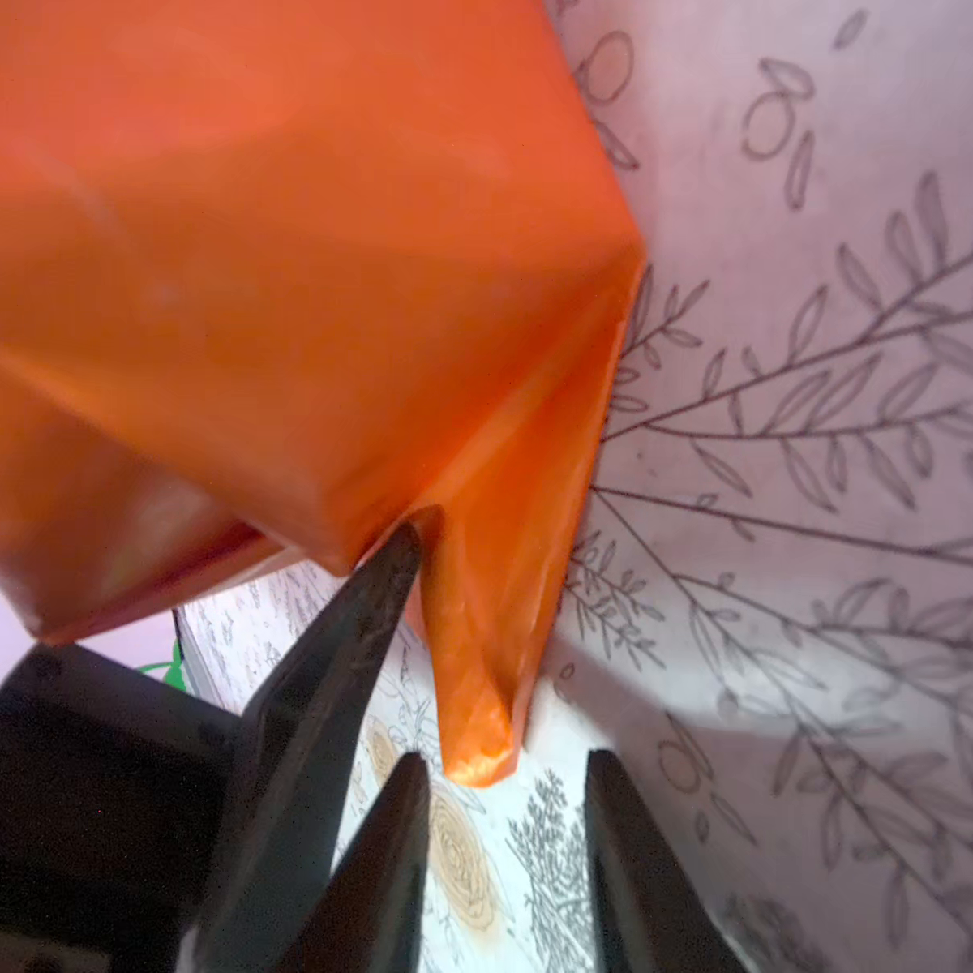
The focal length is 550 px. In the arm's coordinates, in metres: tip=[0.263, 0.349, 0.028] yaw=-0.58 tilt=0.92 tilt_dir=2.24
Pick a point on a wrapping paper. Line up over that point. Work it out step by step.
Wrapping paper: pixel (924, 643)
Where the gripper would land: (577, 747)
Error right in the image: about 0.050 m
Error up in the image: about 0.041 m
Image right, in the arm's axes = (cos(yaw), sin(yaw)) = (cos(-0.58), sin(-0.58)) = (0.836, -0.548)
Image up, in the arm's axes = (-sin(yaw), cos(yaw)) = (0.548, 0.836)
Move = error right * image right + error up * image up = 0.050 * (0.836, -0.548) + 0.041 * (0.548, 0.836) = (0.064, 0.007) m
New position = tip + move = (0.263, 0.349) + (0.064, 0.007) = (0.327, 0.356) m
Distance to move = sqrt(0.064^2 + 0.007^2) = 0.064 m
Already lined up (within 0.02 m)? 0.064 >= 0.02, so no
